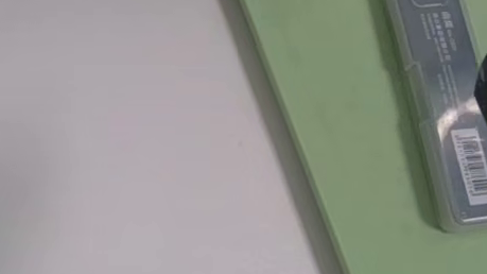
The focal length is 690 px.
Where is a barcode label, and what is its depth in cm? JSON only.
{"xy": [469, 150], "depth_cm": 30.2}
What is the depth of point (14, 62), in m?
0.318
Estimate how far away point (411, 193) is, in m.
0.308
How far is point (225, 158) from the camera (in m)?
0.310
